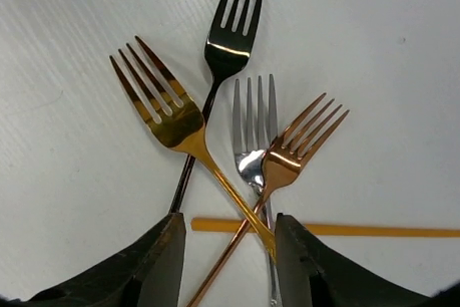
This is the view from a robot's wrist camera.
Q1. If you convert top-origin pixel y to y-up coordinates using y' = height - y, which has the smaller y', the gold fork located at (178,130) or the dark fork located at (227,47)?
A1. the gold fork

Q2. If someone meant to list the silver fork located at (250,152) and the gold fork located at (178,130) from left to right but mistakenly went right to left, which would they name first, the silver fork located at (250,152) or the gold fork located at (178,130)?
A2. the silver fork

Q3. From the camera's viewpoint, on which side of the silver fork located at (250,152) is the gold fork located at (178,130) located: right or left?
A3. left

